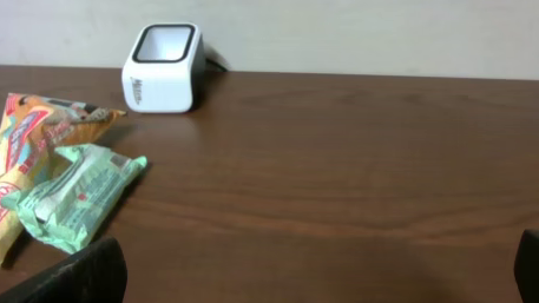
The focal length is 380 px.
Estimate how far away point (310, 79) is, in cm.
59.0
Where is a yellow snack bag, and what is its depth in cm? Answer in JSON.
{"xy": [46, 123], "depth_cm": 36.3}
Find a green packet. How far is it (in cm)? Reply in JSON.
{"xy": [61, 209], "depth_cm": 30.0}
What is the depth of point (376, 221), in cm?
33.2
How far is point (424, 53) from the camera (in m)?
0.581
